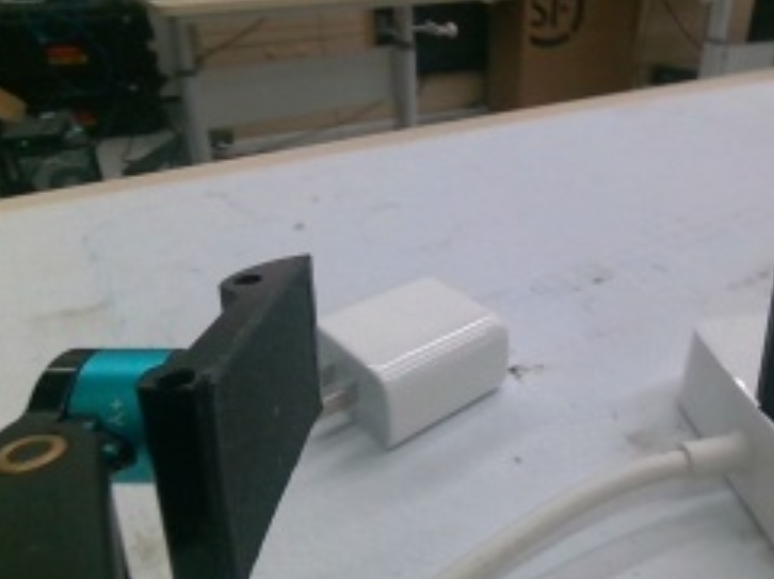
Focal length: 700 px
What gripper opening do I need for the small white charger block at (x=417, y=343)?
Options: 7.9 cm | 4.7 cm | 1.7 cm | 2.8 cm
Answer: 4.7 cm
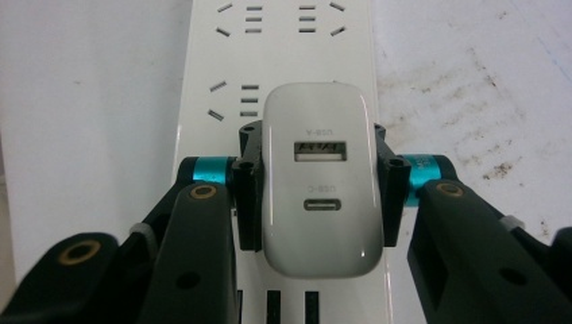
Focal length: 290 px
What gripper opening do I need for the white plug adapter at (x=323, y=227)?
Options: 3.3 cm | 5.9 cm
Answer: 3.3 cm
